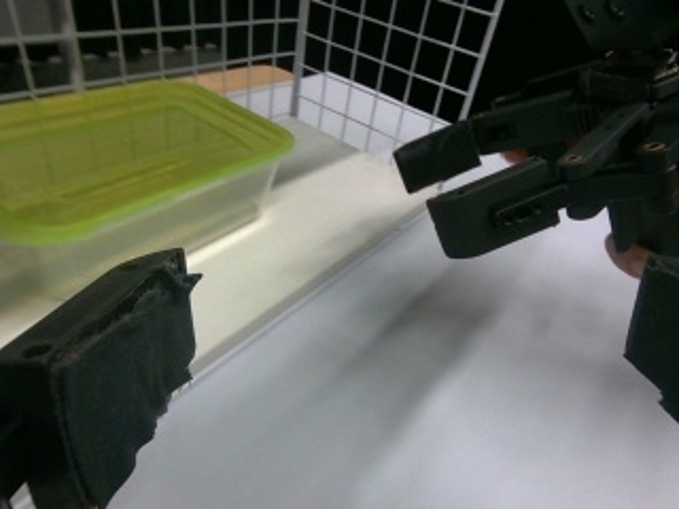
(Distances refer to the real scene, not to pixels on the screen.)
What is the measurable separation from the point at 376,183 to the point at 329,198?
4.7cm

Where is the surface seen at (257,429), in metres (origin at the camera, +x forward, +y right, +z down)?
(0.193, -0.034, 0.073)

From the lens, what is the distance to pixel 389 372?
0.745ft

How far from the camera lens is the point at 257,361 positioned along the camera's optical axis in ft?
0.720

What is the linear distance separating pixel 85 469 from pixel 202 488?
5.04 inches

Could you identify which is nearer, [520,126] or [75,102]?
[520,126]

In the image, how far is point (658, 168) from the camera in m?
0.137

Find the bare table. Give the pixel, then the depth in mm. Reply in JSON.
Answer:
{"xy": [469, 391], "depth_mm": 225}

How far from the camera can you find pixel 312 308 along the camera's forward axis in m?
0.253

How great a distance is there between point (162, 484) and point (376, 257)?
6.92 inches

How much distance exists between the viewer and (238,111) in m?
0.280

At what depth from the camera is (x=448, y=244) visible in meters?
0.155

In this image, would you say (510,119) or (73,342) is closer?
(73,342)

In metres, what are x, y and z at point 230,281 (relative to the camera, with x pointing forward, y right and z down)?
(0.239, -0.055, 0.014)

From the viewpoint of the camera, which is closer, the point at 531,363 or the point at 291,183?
the point at 531,363

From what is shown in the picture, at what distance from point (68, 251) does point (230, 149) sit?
0.106 meters

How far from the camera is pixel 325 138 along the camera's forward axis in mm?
391

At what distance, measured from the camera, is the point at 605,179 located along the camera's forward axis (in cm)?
14.2
